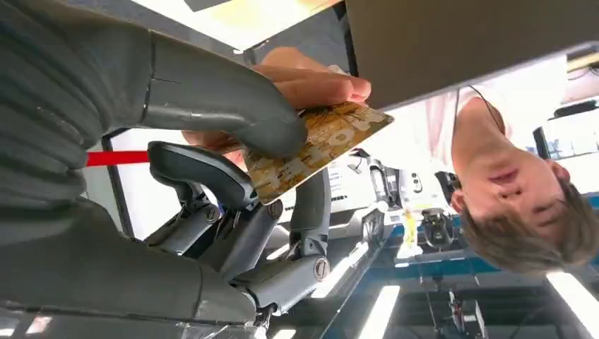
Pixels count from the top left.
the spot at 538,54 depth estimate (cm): 17.3
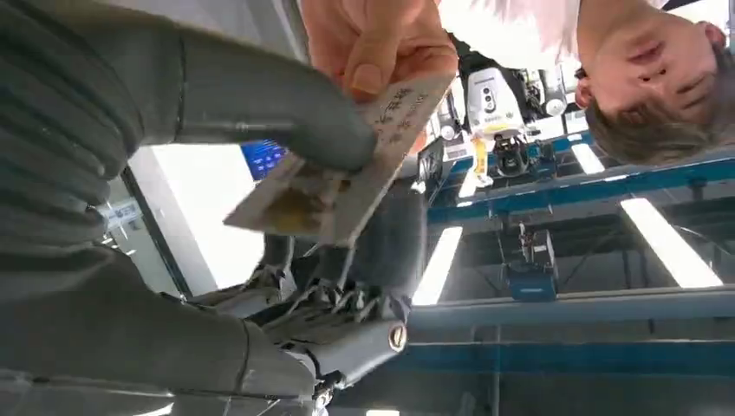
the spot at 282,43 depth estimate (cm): 139.8
